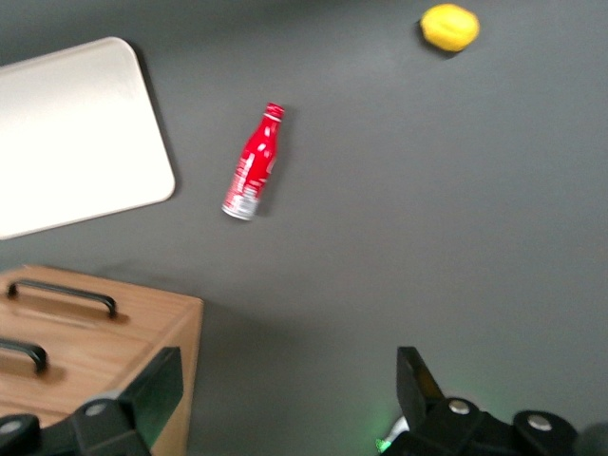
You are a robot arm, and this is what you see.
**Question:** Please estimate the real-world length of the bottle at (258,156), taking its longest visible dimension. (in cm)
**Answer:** 19.1

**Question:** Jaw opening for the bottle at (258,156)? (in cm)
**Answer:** 5.1

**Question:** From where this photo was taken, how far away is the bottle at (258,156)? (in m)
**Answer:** 0.572

